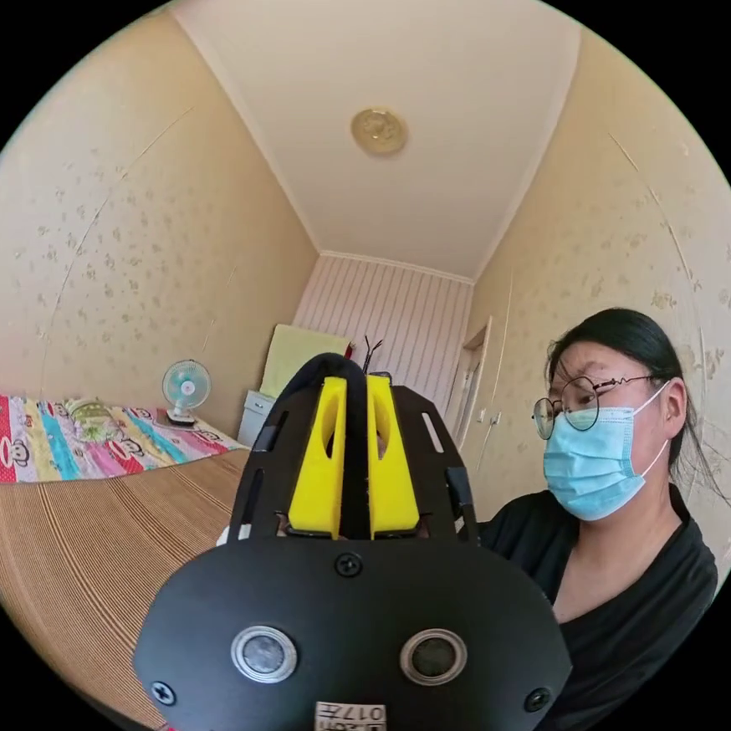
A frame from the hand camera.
Operator: What distance is the spot at pixel (230,310) from the camera at (m)? Digits only.
Robot: 2.13
Operator: farther from camera: the spot at pixel (234,367) or the spot at pixel (189,421)?
Robot: spot at pixel (234,367)
Operator: What distance separates the spot at pixel (232,431) from the camera (m)? Digits only.
Robot: 2.55
Operator: The spot at pixel (288,289) is less than 1 meter from camera, true?
Robot: nope
Operator: Distance of the spot at pixel (367,242) relative to the spot at pixel (189,421) (m)? Digits only.
Robot: 2.87
